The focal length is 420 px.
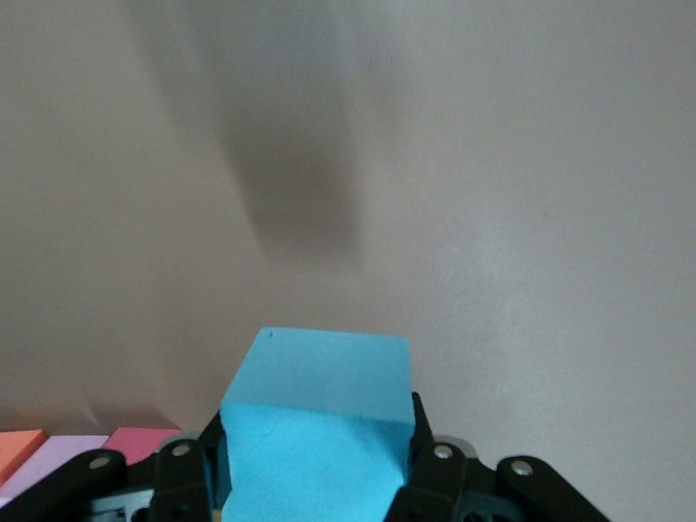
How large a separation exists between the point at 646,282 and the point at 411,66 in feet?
0.656

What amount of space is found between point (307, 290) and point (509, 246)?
0.138m

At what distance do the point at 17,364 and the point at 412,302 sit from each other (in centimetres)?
33.6

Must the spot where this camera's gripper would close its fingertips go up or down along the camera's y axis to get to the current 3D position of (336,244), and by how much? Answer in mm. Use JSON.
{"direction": "up", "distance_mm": 77}

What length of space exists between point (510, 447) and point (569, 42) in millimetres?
282

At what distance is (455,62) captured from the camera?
234 mm

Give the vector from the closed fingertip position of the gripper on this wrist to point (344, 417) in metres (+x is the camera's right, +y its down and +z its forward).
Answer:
(0.008, -0.019, -0.044)

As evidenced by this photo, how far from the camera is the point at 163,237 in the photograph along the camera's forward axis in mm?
294

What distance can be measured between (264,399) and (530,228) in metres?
0.205

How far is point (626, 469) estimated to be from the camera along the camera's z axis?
32.3 cm

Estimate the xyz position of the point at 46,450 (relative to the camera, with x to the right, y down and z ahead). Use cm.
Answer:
(-26.5, 16.1, 36.3)

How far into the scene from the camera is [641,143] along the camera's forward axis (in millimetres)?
238

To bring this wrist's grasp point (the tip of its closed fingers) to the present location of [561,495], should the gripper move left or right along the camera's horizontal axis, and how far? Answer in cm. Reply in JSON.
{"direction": "right", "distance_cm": 5.9}

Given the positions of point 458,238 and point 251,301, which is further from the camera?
point 251,301

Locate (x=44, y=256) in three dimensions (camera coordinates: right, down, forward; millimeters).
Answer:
(-229, -7, 311)

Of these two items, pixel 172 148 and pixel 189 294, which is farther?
pixel 189 294

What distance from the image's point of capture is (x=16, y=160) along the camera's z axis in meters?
0.285

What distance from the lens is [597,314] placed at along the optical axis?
279 mm

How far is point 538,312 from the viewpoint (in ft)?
0.930

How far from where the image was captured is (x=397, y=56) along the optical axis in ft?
0.774

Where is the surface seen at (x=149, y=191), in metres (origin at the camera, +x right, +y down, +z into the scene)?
(-0.136, -0.050, 0.282)

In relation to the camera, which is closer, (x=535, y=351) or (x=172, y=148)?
(x=172, y=148)

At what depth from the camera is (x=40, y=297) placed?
0.325 m

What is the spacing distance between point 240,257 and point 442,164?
0.485ft

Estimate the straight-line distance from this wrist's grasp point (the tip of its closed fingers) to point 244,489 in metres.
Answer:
0.042
